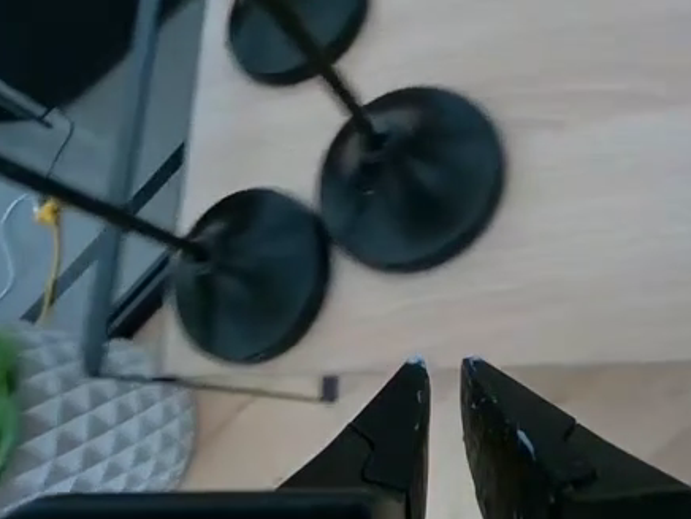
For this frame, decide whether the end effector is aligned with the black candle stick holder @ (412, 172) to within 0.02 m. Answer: no
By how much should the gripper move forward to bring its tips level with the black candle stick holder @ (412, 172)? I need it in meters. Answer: 0.081 m
